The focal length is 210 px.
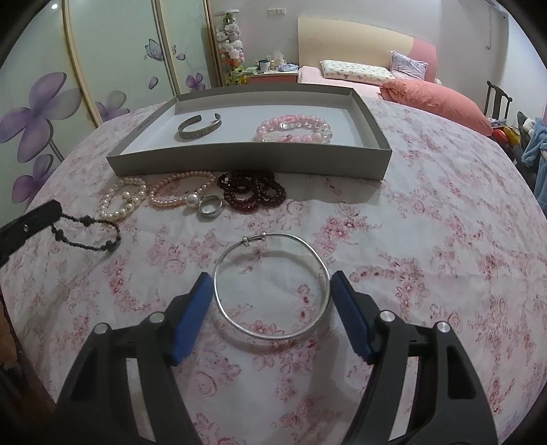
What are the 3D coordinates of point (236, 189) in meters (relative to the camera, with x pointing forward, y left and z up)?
(0.179, 0.031, 0.029)

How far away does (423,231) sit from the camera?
14.1 centimetres

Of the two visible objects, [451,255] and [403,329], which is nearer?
[403,329]

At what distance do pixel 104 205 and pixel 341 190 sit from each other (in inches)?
9.91

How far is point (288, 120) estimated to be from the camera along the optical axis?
241 millimetres

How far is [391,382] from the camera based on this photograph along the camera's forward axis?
41 mm

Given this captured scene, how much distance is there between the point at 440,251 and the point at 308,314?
118 millimetres

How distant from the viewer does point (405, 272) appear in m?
0.123

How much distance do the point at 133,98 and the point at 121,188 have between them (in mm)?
1176

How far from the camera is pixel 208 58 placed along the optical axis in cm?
155.1

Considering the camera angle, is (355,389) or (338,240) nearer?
(355,389)

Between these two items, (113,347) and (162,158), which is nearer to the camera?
(113,347)

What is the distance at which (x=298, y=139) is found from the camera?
0.675 feet

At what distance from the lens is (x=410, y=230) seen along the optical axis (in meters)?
0.143

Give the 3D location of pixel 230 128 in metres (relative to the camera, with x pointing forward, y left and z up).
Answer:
(0.259, 0.057, 0.128)

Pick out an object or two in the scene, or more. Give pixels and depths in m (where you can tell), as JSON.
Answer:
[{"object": "thin silver bangle", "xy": [272, 286]}, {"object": "silver ring", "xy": [211, 206]}, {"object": "pink bead bracelet", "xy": [294, 128]}, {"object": "pink pearl strand", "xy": [181, 192]}, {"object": "silver cuff", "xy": [201, 131], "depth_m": 0.247}, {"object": "black bead bracelet", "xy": [87, 233]}]

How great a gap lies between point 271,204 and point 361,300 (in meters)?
0.105

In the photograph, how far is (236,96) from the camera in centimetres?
31.0
